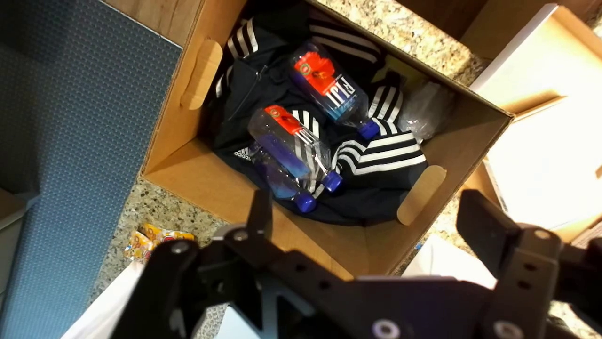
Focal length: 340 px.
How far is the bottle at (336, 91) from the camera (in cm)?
52.2
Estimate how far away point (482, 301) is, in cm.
8.8
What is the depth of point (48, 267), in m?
2.071
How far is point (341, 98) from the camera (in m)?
0.526
